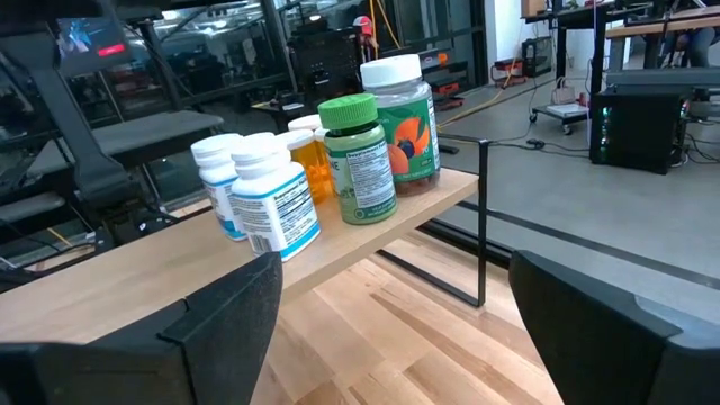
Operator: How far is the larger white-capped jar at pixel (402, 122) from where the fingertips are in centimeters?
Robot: 21.2 centimeters
